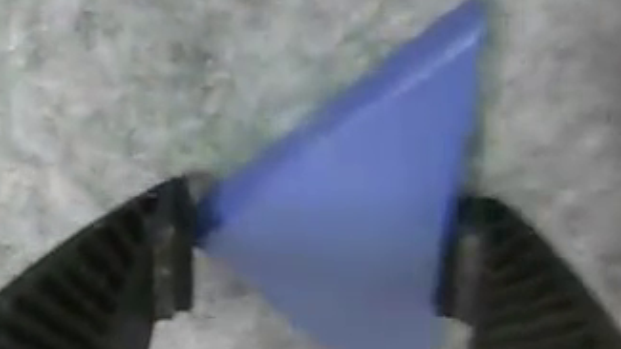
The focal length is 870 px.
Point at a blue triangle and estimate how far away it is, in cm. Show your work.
Location: (333, 222)
Endpoints: (243, 169), (454, 204)
Size in pixels = √((454 - 243)² + (204 - 169)²) = 214 px
Actual size ≈ 3.0 cm
Distance from the camera = focal length · actual size / size in pixels = 870 · 3.0 / 214 = 12.2 cm
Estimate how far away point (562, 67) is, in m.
0.12
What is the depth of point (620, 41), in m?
0.12
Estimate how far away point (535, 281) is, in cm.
10.4
